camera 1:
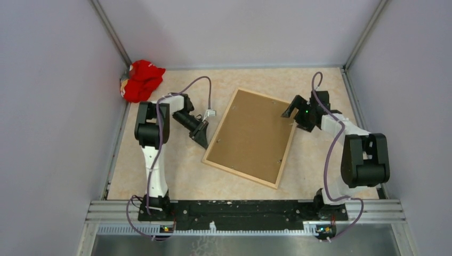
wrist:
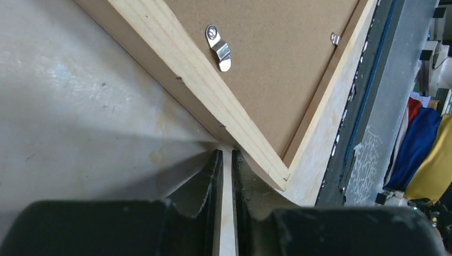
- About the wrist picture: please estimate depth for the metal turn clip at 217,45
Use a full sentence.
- The metal turn clip at 217,45 appears at a camera distance of 12.2 centimetres.
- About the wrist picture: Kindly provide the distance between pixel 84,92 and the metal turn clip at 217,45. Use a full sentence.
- The real-world distance between pixel 84,92 and the metal turn clip at 217,45 is approximately 6.2 centimetres.
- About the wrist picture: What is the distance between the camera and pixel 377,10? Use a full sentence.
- Seen from the camera, pixel 377,10 lies at a depth of 33.2 centimetres.
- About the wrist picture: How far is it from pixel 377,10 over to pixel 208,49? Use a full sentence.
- In the real scene, pixel 377,10 and pixel 208,49 are separated by 32.0 centimetres, point to point.
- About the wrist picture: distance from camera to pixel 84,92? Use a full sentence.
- Pixel 84,92 has a depth from the camera of 9.0 centimetres.
